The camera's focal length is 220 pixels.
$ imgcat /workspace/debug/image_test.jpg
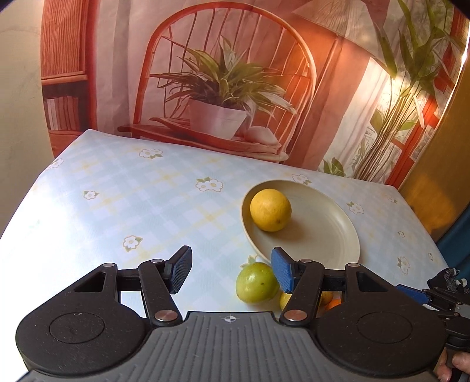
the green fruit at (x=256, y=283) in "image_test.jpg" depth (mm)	191
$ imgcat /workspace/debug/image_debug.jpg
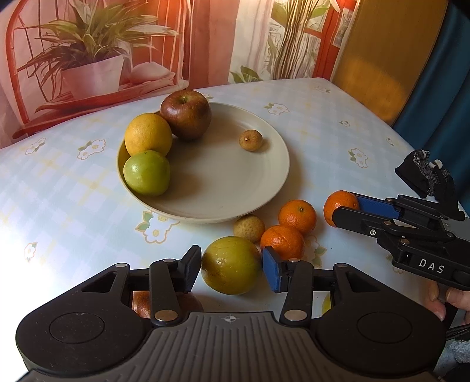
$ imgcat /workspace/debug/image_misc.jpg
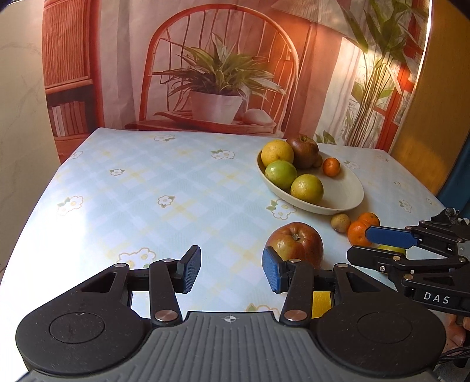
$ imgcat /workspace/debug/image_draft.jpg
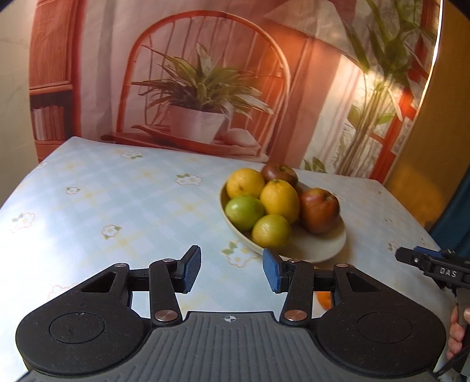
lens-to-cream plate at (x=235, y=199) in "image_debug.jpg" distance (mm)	211
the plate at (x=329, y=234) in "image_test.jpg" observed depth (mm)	307
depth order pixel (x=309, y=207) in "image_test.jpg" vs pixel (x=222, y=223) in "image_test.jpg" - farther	pixel (x=309, y=207) in "image_test.jpg"
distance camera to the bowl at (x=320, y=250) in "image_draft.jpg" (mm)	255
